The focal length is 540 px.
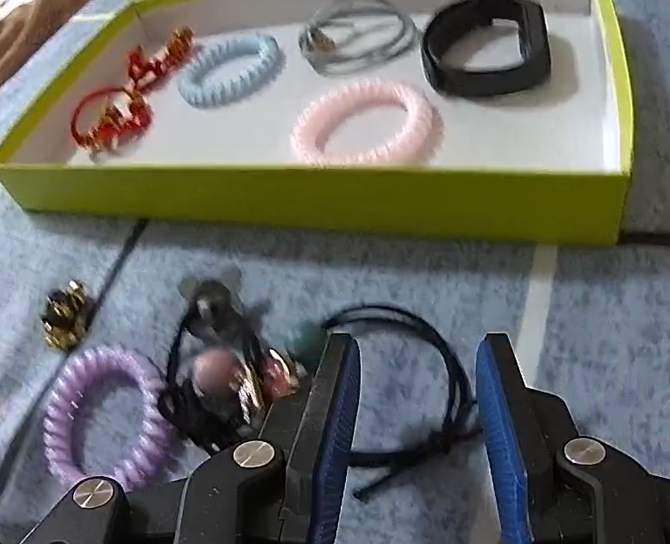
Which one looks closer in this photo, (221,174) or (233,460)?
(233,460)

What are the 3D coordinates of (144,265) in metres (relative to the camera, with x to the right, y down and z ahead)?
(-0.074, -0.001, 0.198)

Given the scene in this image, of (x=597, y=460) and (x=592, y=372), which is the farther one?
(x=592, y=372)

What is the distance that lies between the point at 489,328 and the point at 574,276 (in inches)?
1.20

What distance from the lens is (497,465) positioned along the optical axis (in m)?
0.087

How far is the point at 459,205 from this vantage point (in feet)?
0.492

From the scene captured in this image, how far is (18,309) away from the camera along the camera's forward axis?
0.208 metres

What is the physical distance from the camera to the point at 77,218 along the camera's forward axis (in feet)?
0.750

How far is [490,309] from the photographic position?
15.0 centimetres

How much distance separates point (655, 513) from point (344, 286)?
120 mm

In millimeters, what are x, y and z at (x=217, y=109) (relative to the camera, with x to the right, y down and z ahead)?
(-57, -75, 242)

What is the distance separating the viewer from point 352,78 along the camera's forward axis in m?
0.228

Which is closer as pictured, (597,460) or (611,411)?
(597,460)

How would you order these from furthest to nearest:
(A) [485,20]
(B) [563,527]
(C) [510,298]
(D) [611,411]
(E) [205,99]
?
(E) [205,99] > (A) [485,20] > (C) [510,298] > (D) [611,411] > (B) [563,527]

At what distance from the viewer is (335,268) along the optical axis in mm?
173

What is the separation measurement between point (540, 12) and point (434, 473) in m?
0.185

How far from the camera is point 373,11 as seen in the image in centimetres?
25.2

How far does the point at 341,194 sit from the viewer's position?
0.525ft

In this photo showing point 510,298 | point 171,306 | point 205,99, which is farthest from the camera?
point 205,99

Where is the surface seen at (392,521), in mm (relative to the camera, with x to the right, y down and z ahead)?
(13, 63, 125)

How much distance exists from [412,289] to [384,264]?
0.013 meters

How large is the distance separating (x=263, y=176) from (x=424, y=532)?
4.39 inches
